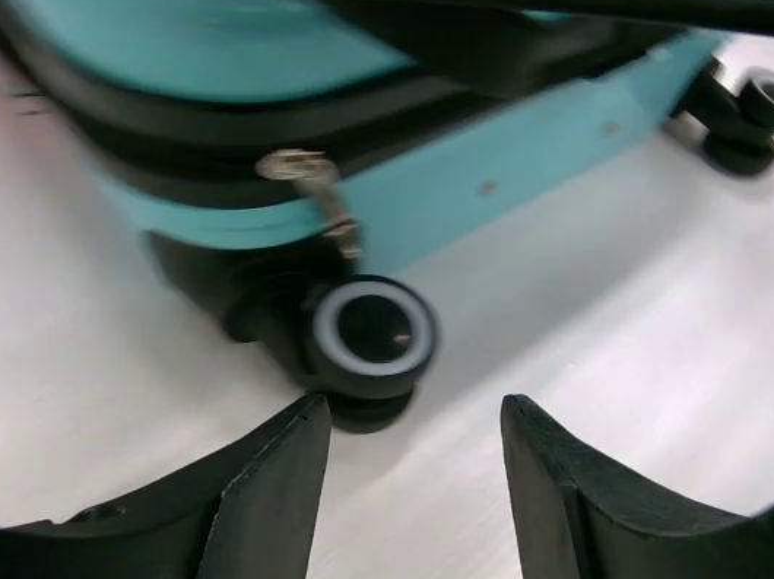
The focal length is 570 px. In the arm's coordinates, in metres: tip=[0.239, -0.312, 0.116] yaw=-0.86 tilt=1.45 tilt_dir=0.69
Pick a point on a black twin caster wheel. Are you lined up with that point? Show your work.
Black twin caster wheel: pixel (770, 107)
Spot straight below the gripper: (376, 518)
Gap right in the image ≈ 0.240 m
Gap up in the image ≈ 0.259 m
Image right, in the arm's axes = (cos(yaw), sin(yaw)) = (cos(-0.86), sin(-0.86)) = (0.652, -0.758)
Image up, in the arm's axes = (-sin(yaw), cos(yaw)) = (0.758, 0.652)
Move = gap right × image right + gap up × image up = 0.240 × (0.652, -0.758) + 0.259 × (0.758, 0.652) = (0.353, -0.013) m
Goal = tip + move = (0.239, -0.312) + (0.353, -0.013) = (0.592, -0.325) m
Length of the move = √(0.353² + (-0.013)²) = 0.353 m
Lined up (within 0.02 m)? 0.353 ≥ 0.02, so no
